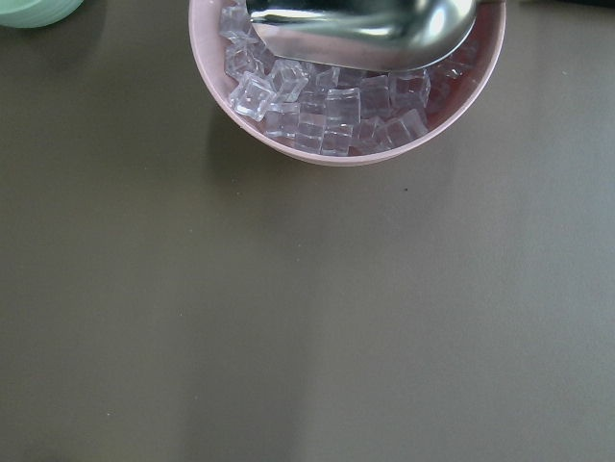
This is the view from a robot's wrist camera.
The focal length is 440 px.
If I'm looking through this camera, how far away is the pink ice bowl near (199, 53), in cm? ~28.7 cm.
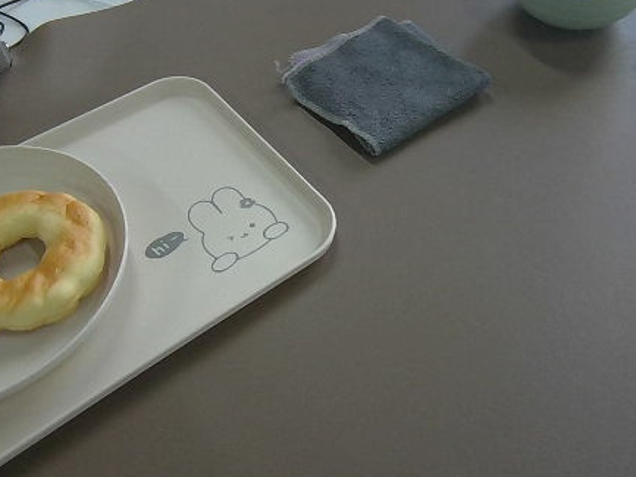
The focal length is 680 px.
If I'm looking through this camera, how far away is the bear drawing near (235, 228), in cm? ~47.4 cm.
